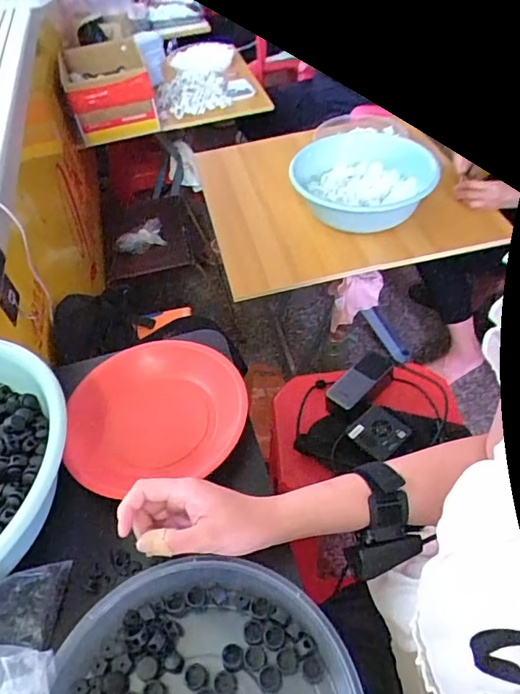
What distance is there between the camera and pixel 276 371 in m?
1.565

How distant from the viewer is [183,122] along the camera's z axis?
178.0cm

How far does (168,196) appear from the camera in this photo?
2053 mm

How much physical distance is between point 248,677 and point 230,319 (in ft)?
4.713

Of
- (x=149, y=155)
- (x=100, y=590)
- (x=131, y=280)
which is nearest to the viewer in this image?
(x=100, y=590)

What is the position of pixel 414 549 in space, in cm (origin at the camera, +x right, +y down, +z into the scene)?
(14.7, 19.3, 48.9)

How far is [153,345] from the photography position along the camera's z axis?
59.7 centimetres

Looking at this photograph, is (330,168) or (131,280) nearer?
(330,168)

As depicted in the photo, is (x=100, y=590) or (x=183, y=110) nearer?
(x=100, y=590)

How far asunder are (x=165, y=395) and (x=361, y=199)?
2.665ft

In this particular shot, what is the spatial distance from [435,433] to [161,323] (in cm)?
51.8

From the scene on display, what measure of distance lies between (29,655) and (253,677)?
0.545ft

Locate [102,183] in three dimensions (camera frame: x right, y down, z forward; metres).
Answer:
(-0.647, -0.671, 2.098)

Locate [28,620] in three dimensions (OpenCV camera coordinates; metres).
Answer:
(-0.192, 0.227, 0.426)

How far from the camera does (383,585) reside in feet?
1.545

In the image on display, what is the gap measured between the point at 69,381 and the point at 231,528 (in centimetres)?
32.9

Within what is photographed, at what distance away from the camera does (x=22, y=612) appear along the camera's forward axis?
16.83 inches

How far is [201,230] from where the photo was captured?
2394mm

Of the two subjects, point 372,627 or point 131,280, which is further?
point 131,280

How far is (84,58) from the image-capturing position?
180.1cm

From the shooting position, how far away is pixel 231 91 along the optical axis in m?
1.928

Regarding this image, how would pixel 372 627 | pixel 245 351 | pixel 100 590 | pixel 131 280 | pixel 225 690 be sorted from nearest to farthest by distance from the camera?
pixel 225 690 < pixel 100 590 < pixel 372 627 < pixel 131 280 < pixel 245 351

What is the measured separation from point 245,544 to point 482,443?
0.248m
